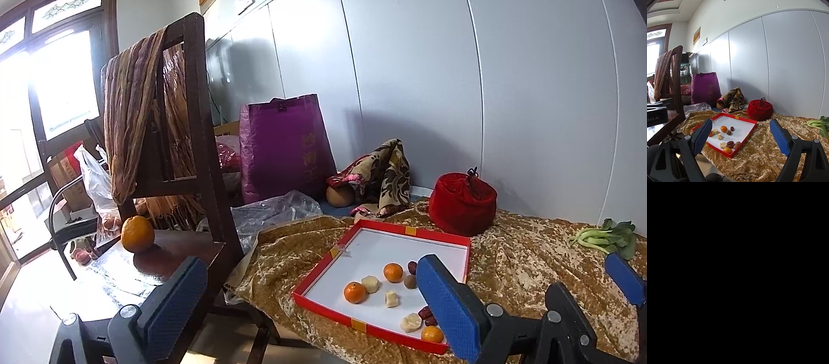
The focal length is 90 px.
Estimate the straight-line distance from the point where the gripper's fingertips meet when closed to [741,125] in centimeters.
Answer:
36.1

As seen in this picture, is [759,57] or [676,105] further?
[759,57]

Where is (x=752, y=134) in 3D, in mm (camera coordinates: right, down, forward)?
(72, 211, 379)

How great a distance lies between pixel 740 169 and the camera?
183 millimetres

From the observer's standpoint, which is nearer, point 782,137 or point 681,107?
point 782,137

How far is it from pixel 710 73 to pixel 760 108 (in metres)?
0.454

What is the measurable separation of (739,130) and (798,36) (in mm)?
649

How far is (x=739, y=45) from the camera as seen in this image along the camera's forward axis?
67.7 centimetres

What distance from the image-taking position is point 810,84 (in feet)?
1.206

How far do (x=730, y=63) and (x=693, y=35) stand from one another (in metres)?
1.516

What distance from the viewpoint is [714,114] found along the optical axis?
0.556 meters

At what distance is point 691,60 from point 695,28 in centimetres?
75.9

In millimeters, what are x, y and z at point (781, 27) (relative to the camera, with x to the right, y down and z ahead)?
(281, -426, 401)

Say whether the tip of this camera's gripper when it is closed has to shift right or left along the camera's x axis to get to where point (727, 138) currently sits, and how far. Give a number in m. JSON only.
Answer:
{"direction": "left", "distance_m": 0.055}

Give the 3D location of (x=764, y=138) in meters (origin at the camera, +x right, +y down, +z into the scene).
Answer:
(0.120, 0.218, 0.337)

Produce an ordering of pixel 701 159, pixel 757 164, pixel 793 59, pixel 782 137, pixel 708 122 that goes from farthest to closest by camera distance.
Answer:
pixel 701 159 → pixel 793 59 → pixel 757 164 → pixel 708 122 → pixel 782 137

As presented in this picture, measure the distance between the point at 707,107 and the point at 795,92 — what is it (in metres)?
0.624

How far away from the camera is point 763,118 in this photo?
18.93 inches

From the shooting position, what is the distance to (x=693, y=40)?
148.7 cm

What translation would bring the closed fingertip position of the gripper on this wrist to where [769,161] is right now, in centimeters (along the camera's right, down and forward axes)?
(10.0, 19.6, 8.0)

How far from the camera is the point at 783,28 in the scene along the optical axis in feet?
1.286

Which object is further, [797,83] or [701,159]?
[701,159]

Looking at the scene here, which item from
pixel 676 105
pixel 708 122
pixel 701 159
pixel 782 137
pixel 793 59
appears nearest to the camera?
pixel 782 137

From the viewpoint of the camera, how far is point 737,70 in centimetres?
75.0

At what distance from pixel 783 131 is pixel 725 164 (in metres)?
0.259

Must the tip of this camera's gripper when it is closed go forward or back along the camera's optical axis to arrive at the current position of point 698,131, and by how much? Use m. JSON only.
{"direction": "back", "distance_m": 0.047}

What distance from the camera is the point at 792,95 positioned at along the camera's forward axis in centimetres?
46.5
